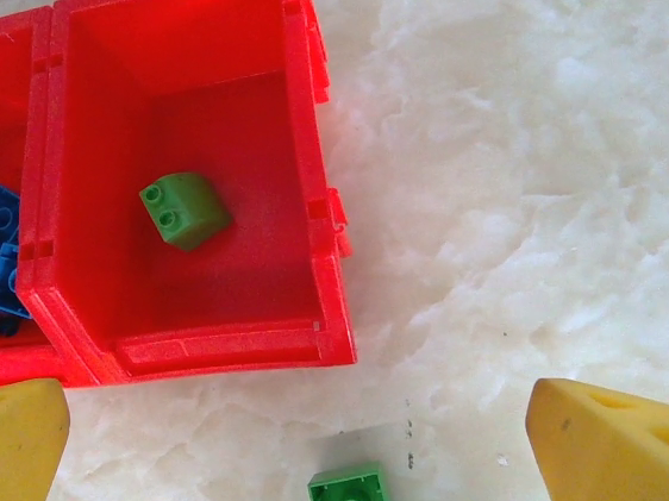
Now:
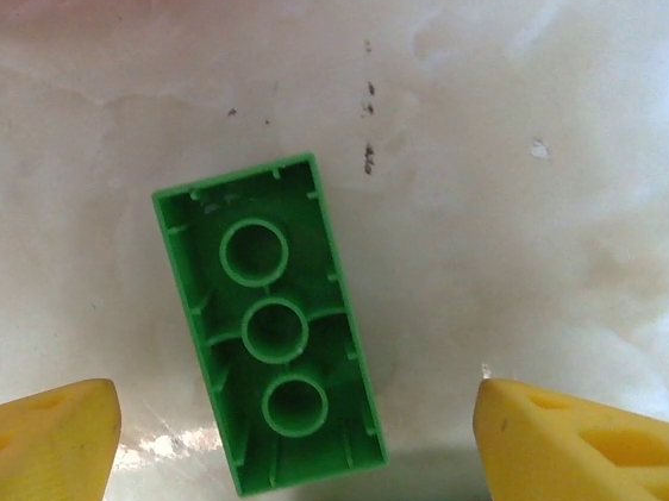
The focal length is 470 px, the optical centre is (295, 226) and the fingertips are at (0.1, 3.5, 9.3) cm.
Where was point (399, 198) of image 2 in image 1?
[428, 483]
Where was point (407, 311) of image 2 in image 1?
out of view
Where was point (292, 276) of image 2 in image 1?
out of view
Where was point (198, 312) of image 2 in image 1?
out of view
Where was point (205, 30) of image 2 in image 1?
[329, 390]
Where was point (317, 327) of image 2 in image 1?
out of view
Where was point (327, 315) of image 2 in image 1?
out of view
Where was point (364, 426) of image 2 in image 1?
out of view
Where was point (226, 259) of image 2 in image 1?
out of view
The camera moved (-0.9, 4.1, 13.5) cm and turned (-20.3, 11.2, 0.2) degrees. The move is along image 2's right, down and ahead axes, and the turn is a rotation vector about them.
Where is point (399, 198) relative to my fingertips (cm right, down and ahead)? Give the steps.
In image 1: (428, 483)
Lens distortion: small
Without the rotation = (428, 483) rotated by (20.3, -11.2, -0.2) degrees = (323, 290)
Shift in y = 290 − 198 = 92 px
Pixels from centre = 290 − 226 = 64 px
Depth = (focal length × move down − pixels from centre × move ahead) / shift = (470 × 4.1 − 64 × 13.5) / 92 = (1927 − 864) / 92 = 1063 / 92 = 11.6 cm
Right of the camera = (x − centre x) × depth / focal length = (399 − 295) × 11.6 / 470 = 2.6 cm
Down from the camera = (y − centre y) × depth / focal length = (198 − 226) × 11.6 / 470 = -0.7 cm
From the fingertips = (right, down, depth) − fingertips = (2.6, -0.7, 11.6) − (0.1, 3.5, 9.3) = (2.5, -4.2, 2.3) cm
If I closed now, would that point be between the fingertips? no
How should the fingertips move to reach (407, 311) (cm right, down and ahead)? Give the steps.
In image 1: out of view, so can't triangulate
Depth by eye ≈ 11.3 cm
Right of the camera = (x − centre x) × depth / focal length = (407 − 295) × 11.3 / 470 = 2.7 cm
Down from the camera = (y − centre y) × depth / focal length = (311 − 226) × 11.3 / 470 = 2.0 cm
From the fingertips = (right, down, depth) − fingertips = (2.7, 2.0, 11.3) − (0.1, 3.5, 9.3) = (2.6, -1.5, 2.0) cm
If I closed now, would that point be between the fingertips? no
